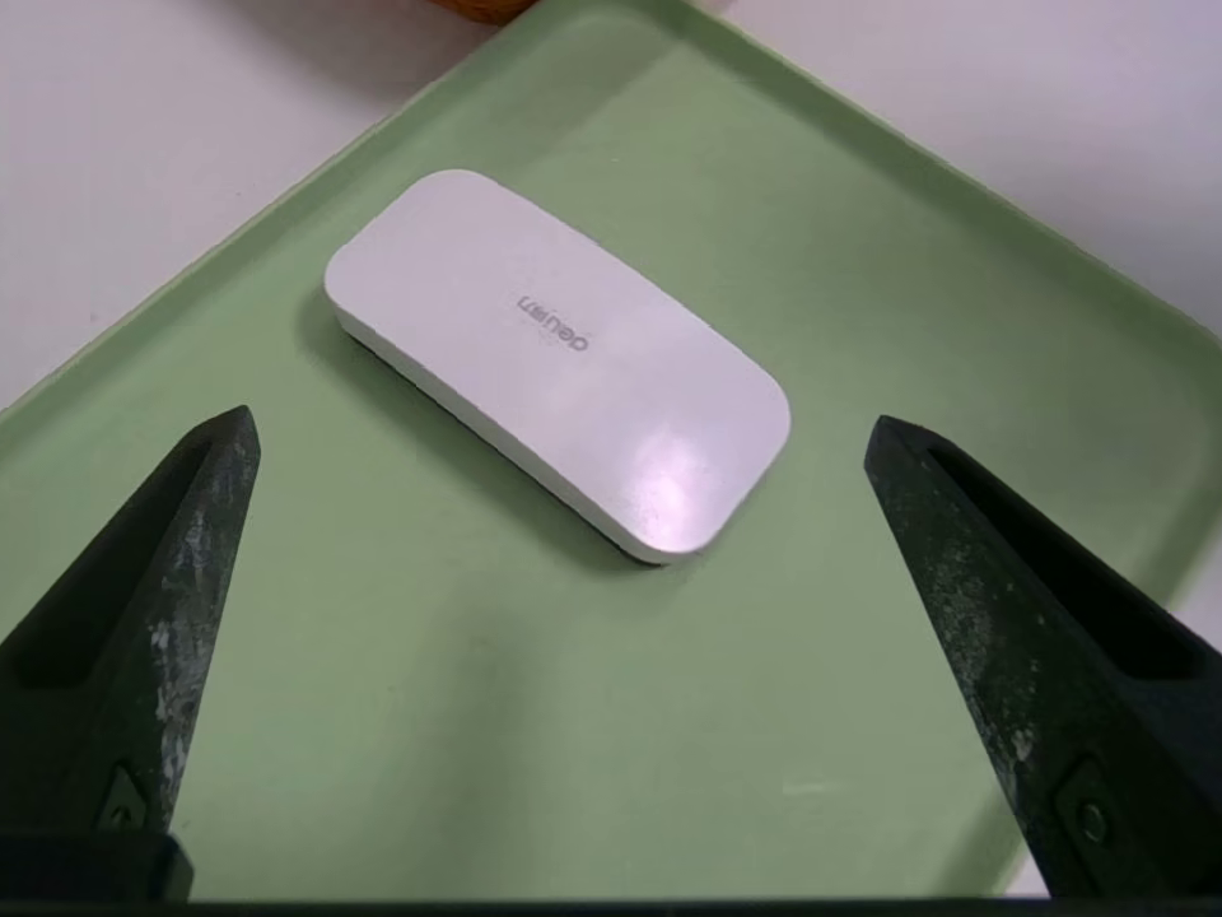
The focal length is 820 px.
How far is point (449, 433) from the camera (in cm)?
23.8
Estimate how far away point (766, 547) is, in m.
0.227
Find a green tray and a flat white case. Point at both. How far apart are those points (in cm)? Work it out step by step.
Green tray: at (956, 231), depth ≈ 27.0 cm
Flat white case: at (555, 362), depth ≈ 21.1 cm
Difference across the image ≈ 14.7 cm
Depth difference = 27.0 − 21.1 = 5.9 cm
Total distance = √(difference across the image² + depth difference²) = √(14.7² + 5.9²) = 15.8 cm
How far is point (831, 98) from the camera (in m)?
0.280
